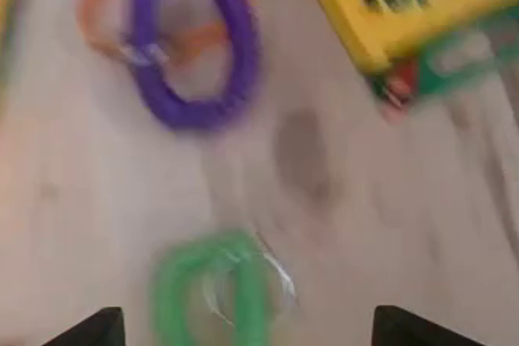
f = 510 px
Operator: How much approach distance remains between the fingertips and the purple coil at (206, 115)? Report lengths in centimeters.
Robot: 6.8cm
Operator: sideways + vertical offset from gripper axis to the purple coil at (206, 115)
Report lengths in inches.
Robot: 0.5in left; 1.4in up
